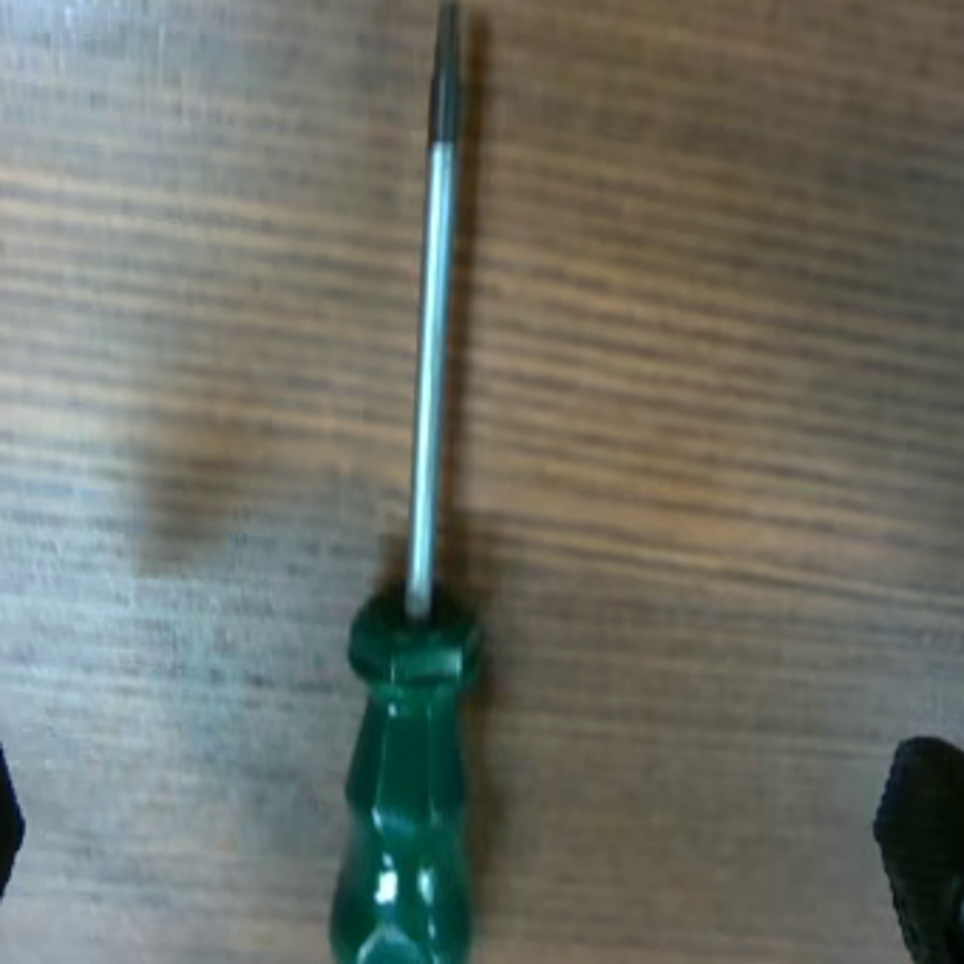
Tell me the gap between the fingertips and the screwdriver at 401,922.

Close to 3.6 cm.

